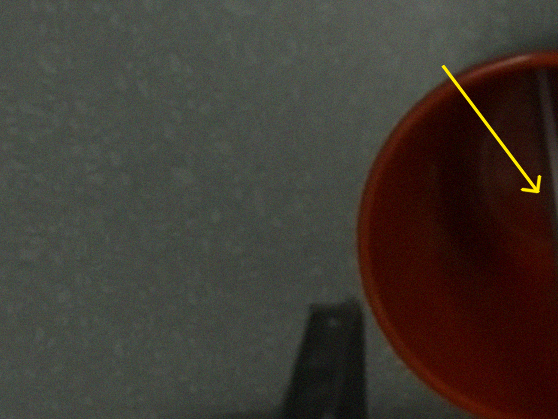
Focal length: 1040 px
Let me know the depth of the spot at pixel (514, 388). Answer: 24.3 centimeters
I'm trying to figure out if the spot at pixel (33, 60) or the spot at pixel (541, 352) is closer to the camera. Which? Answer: the spot at pixel (541, 352)
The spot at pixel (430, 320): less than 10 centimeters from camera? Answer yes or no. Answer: no
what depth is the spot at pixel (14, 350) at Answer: 37.9 centimeters
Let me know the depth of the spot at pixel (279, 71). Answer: 31.9 centimeters
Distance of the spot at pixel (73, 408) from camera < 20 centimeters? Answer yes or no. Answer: no
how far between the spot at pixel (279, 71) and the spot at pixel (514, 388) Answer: 12.6 centimeters
